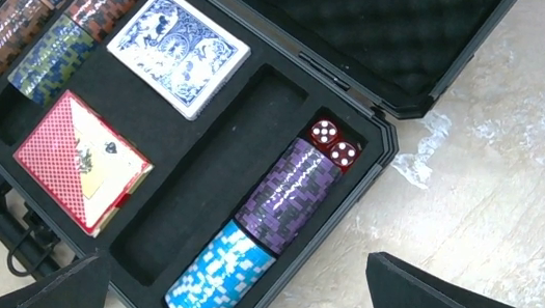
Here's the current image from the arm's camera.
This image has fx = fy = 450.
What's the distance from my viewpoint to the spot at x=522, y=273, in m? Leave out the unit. 0.322
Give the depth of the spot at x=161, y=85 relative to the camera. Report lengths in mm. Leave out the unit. 320
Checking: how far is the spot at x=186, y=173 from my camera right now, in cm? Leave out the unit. 32.7
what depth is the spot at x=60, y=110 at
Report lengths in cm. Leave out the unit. 32.6
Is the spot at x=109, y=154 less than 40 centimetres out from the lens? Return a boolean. True
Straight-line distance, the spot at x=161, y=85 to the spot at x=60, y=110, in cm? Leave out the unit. 8.0
